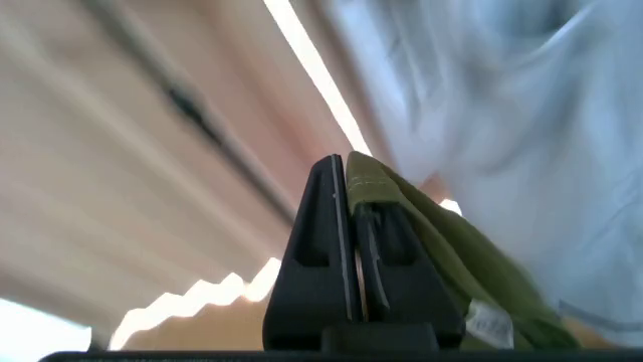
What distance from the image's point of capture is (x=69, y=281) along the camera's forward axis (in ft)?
3.437

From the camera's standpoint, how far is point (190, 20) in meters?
0.492

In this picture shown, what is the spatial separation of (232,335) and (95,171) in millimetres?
663

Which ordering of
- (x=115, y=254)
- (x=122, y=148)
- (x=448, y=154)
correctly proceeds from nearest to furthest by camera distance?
(x=448, y=154), (x=122, y=148), (x=115, y=254)

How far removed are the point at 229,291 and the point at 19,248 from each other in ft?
1.978

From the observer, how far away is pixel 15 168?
0.686 m

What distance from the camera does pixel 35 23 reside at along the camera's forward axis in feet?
1.550

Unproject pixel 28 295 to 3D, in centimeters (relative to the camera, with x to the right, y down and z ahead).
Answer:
(-96.7, 37.9, 106.5)

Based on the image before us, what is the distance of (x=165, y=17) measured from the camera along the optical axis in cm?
48.1

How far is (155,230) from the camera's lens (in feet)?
2.828

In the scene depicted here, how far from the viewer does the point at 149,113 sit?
1.941 feet

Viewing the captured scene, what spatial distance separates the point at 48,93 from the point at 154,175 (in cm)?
23.4

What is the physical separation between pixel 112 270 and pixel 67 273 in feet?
0.456

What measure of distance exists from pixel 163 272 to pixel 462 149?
0.971m

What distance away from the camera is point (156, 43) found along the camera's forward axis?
49.7cm

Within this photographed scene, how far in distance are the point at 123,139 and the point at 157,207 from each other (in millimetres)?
223

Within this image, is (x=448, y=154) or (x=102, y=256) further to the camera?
(x=102, y=256)

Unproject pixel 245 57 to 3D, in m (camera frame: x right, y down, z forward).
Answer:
(-0.121, -0.198, 0.525)

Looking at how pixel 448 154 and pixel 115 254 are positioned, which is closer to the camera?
pixel 448 154

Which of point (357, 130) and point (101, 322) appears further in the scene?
point (101, 322)

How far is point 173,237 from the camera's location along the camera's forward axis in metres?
0.890

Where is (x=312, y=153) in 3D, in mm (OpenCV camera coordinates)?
(-16, -58, 696)

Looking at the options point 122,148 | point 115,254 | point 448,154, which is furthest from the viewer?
point 115,254
